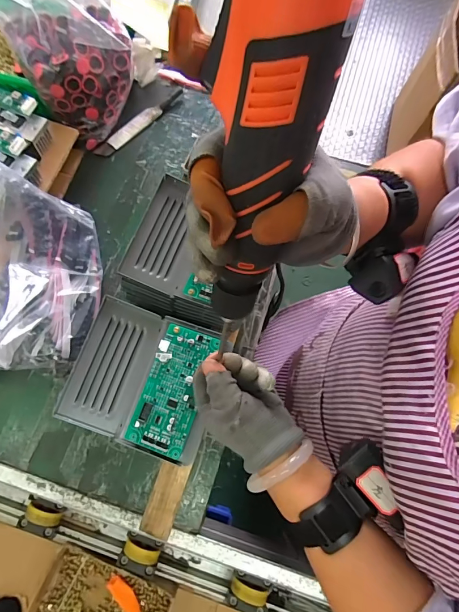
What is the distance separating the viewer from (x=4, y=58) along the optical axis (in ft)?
1.94

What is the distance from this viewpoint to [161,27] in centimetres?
67.7

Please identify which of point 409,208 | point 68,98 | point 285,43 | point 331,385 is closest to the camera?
point 285,43

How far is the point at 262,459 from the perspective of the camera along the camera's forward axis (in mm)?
293

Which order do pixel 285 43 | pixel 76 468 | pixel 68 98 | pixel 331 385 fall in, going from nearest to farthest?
pixel 285 43 → pixel 331 385 → pixel 76 468 → pixel 68 98

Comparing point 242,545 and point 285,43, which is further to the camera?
point 242,545

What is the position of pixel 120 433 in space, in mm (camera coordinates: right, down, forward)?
(-126, 148, 395)

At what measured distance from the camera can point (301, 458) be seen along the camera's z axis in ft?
0.99

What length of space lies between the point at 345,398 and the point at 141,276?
10.92 inches

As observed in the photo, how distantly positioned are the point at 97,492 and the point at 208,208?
0.42 meters

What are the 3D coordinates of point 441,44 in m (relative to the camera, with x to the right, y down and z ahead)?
(0.662, -0.815, 1.248)

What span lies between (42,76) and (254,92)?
1.635ft

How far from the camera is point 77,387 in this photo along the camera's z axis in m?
0.41

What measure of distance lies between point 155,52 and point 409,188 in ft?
1.76

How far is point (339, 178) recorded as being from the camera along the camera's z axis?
0.18 meters

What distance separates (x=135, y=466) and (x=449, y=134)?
1.563 feet

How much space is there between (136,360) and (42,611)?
377 millimetres

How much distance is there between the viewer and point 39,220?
0.45 m

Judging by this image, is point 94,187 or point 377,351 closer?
point 377,351

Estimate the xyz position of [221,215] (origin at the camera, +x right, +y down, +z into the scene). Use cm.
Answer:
(-0.5, -4.3, 18.1)

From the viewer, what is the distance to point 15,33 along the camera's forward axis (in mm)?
490

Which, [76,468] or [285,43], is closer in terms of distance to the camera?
[285,43]

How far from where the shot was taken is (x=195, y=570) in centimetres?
47.2
